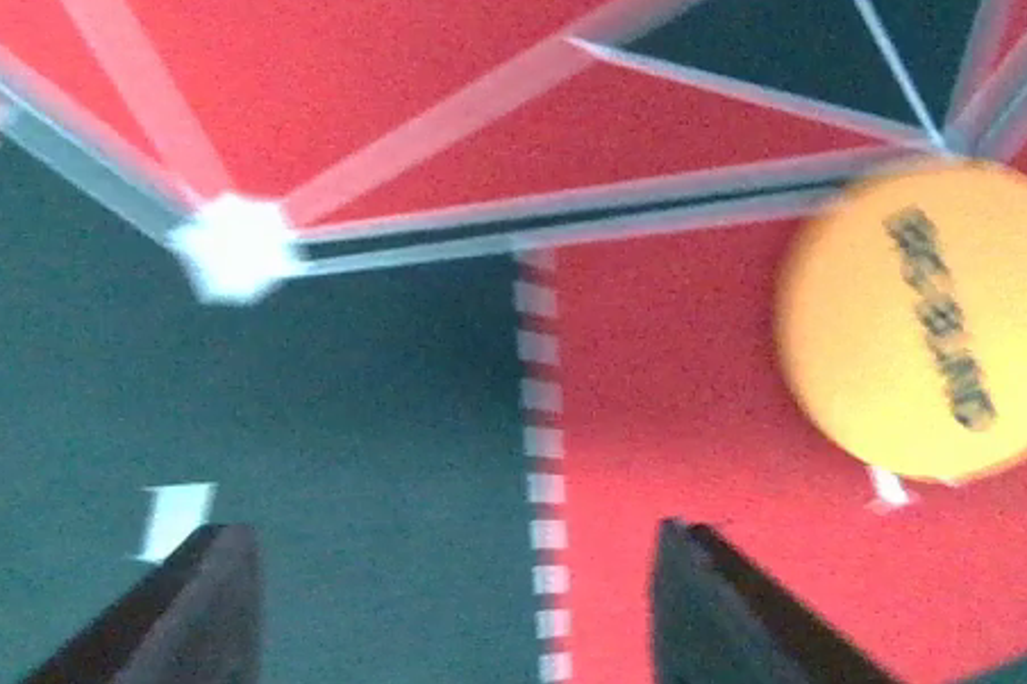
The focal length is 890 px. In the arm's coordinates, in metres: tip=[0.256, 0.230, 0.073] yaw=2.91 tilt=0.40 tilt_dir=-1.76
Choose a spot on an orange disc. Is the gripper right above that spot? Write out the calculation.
Orange disc: pixel (941, 307)
Going straight down, the gripper lands at: (461, 458)
Gap right in the image ≈ 0.074 m
Gap up in the image ≈ 0.025 m
Image right, in the arm's axes = (cos(yaw), sin(yaw)) = (cos(2.91), sin(2.91)) = (-0.973, 0.230)
Image up, in the arm's axes = (-sin(yaw), cos(yaw)) = (-0.230, -0.973)
Move = gap right × image right + gap up × image up = 0.074 × (-0.973, 0.230) + 0.025 × (-0.230, -0.973) = (-0.078, -0.007) m
New position = tip + move = (0.256, 0.230) + (-0.078, -0.007) = (0.178, 0.223) m
Length of the move = √((-0.078)² + (-0.007)²) = 0.078 m
Lined up (within 0.02 m)? 0.078 ≥ 0.02, so no
